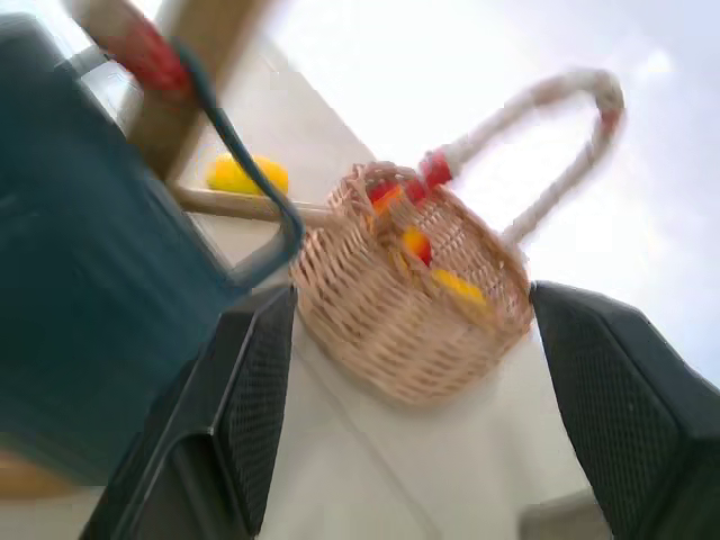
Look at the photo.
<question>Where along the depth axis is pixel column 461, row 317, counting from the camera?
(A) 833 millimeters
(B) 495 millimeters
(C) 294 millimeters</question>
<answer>(C)</answer>
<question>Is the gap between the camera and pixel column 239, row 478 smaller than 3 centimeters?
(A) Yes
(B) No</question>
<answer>(B)</answer>
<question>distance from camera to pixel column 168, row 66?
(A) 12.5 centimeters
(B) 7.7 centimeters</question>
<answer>(A)</answer>
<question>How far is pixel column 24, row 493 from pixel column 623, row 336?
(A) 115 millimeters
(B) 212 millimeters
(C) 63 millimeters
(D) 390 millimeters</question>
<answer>(B)</answer>
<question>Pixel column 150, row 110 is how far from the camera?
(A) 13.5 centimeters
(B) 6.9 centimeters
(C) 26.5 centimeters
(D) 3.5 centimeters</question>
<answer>(A)</answer>
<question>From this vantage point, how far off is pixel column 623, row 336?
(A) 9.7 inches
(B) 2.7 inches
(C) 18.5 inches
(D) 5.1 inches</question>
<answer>(B)</answer>
